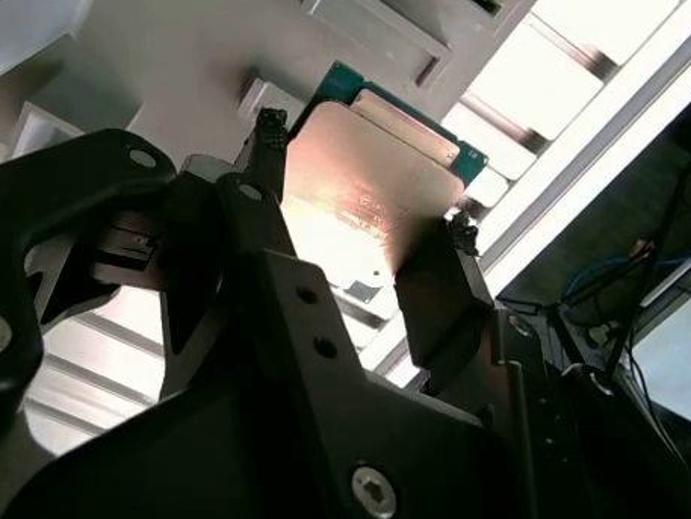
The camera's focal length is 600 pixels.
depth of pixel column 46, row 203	8.4 centimetres.
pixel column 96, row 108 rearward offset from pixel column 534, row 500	14.5 centimetres.
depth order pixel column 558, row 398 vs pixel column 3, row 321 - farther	Pixel column 558, row 398.
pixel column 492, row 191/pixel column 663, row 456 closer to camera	Pixel column 663, row 456.
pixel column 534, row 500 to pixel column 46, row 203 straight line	7.6 centimetres.
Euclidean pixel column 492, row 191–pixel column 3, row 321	24.1 centimetres.
